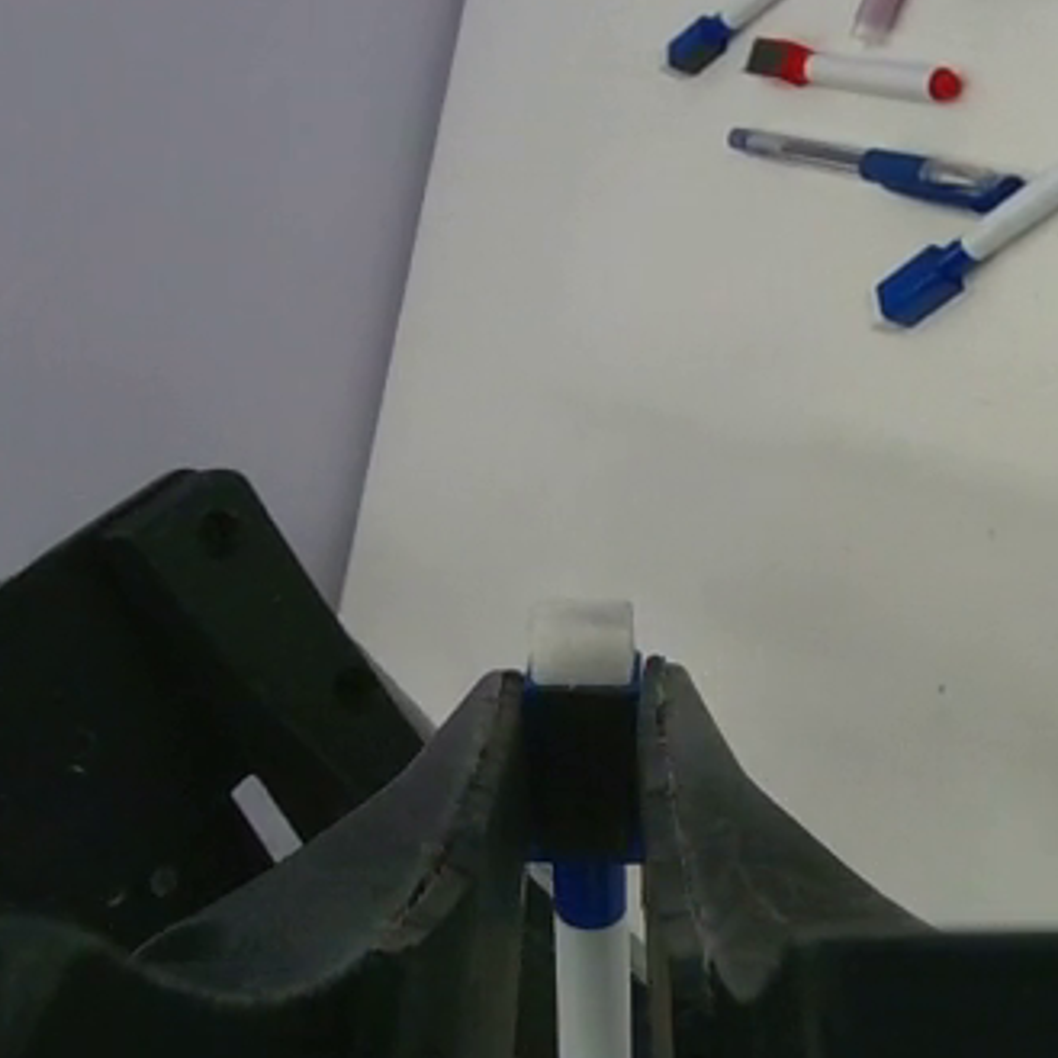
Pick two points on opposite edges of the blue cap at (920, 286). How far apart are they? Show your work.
Real size ≈ 2.9 cm
Endpoints: (881, 313), (969, 254)
Size in the image = √((969 - 881)² + (313 - 254)²) = 106 px
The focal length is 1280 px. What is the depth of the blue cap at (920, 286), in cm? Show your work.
Depth = focal length × real size / size in the image = 1280 × 2.9 / 106 = 35.0 cm
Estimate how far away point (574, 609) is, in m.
0.147
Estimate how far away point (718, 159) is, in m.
0.477
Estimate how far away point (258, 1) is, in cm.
69.8
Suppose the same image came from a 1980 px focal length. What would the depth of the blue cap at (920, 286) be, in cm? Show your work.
Depth = focal length × real size / size in the image = 1980 × 2.9 / 106 = 54.2 cm
